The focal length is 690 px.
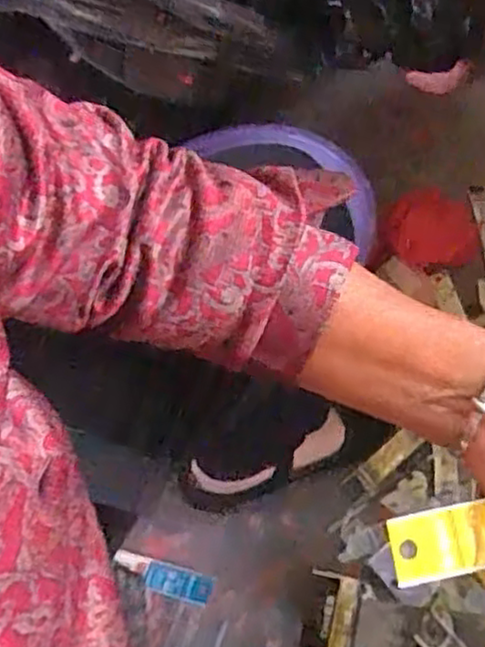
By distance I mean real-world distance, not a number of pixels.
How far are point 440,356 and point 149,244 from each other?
0.135 meters

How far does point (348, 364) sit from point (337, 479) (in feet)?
1.514

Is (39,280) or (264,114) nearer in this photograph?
(39,280)

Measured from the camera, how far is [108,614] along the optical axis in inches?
12.11

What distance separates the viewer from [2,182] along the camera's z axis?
0.254m

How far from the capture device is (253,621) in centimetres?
70.6

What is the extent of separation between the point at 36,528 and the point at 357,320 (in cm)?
14.7

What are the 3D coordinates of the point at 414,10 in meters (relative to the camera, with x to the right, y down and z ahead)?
(0.206, -0.379, 0.766)

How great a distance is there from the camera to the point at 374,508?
715mm

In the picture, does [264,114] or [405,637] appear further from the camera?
[264,114]

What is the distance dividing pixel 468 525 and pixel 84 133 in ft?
0.759

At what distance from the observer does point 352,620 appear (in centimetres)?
66.3

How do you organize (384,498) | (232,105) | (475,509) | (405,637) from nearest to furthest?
(475,509)
(405,637)
(384,498)
(232,105)

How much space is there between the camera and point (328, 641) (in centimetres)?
65.9

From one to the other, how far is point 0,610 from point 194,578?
54.7 cm

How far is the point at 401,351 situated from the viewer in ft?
0.974

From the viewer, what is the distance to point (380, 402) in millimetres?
309

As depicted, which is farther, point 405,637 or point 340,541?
point 340,541

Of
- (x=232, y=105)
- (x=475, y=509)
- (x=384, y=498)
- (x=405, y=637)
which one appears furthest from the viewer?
(x=232, y=105)

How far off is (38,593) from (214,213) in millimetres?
156

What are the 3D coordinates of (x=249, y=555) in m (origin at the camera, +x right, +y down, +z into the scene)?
(0.012, 0.223, 0.733)

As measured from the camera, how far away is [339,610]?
669 mm

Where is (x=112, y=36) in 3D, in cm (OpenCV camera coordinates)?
(-14.5, -32.3, 76.4)
